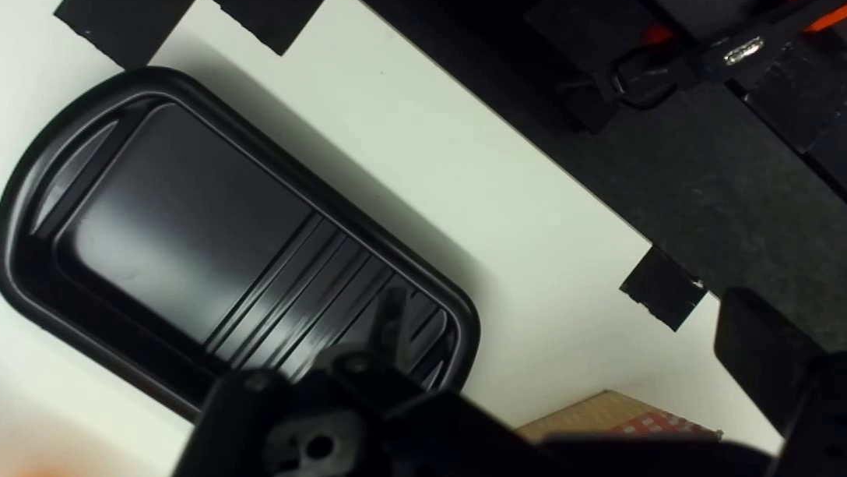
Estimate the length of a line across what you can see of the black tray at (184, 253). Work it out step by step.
Real span: about 15.0 cm
Edges: (147, 392), (315, 176)
Apparent span = sqrt((315 - 147)^2 + (392 - 176)^2) = 274 px
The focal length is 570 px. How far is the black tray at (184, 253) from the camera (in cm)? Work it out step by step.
Distance = focal length * real span / apparent span = 570 * 15.0 / 274 = 31.2 cm
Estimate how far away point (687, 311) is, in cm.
36.6
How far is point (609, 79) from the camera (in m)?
0.345
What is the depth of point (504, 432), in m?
0.089
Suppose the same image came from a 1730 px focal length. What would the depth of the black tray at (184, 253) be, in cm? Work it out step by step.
Distance = focal length * real span / apparent span = 1730 * 15.0 / 274 = 94.7 cm
